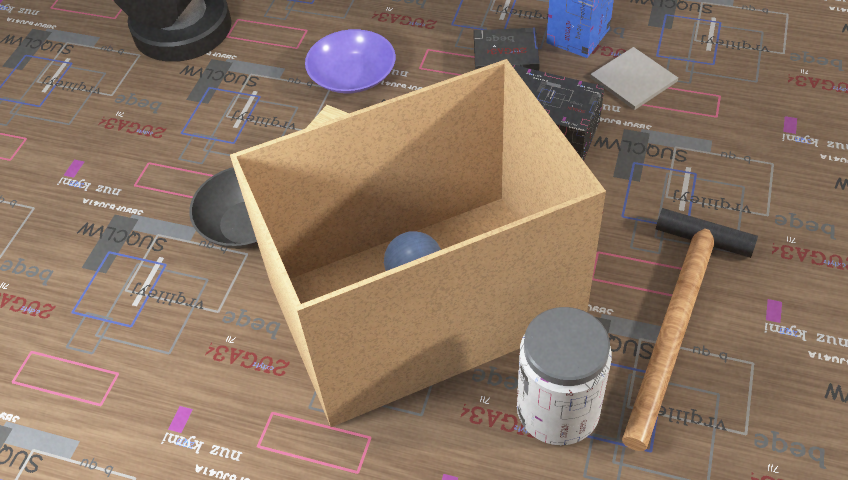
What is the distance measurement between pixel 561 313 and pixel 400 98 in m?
0.269

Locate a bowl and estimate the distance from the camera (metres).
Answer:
(350,61), 1.308 metres

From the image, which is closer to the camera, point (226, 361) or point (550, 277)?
point (550, 277)

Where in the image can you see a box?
(506, 47)

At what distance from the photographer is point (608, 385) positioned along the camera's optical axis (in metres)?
0.988

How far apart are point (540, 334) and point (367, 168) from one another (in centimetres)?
26.9

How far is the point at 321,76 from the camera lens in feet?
4.213

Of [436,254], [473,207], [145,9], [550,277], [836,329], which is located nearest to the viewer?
[436,254]

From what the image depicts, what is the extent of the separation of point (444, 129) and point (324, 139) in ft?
0.455

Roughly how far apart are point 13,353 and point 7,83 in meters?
0.458

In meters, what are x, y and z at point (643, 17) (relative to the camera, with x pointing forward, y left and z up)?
(1.338, -0.311, 0.315)

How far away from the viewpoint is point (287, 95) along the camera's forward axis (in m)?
1.279

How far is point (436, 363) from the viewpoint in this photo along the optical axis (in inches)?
38.13

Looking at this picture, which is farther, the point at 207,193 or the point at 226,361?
the point at 207,193

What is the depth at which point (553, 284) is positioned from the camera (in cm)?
94.9

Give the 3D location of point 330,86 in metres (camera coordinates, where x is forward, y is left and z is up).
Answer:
(1.273, 0.126, 0.207)

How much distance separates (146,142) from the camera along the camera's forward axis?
123.9cm

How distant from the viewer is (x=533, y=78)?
46.58 inches

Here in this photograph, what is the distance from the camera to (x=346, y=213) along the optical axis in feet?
3.428
